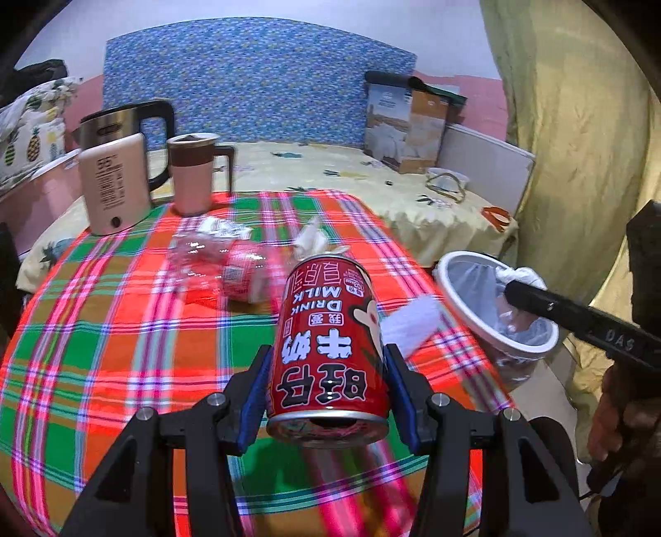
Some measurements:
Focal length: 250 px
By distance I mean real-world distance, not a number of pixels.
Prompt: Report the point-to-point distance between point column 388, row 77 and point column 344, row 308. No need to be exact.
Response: about 145 cm

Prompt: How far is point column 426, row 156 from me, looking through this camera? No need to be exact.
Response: about 126 cm

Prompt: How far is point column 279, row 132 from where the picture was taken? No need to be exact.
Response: about 128 cm

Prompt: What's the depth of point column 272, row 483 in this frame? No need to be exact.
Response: about 13 cm

